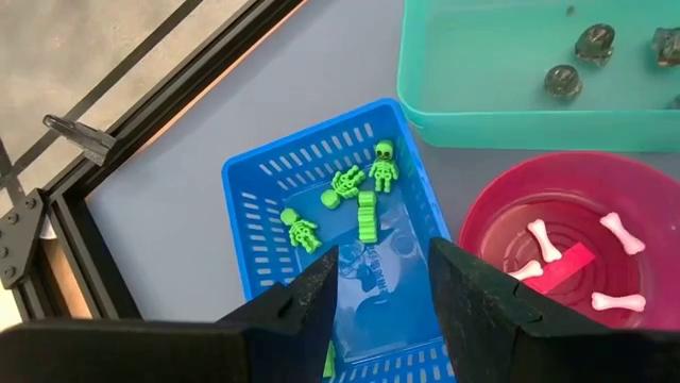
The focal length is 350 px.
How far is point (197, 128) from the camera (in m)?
0.289
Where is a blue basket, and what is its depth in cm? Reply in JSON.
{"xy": [278, 202], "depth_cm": 24.8}
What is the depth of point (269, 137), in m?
0.271
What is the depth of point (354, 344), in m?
0.220
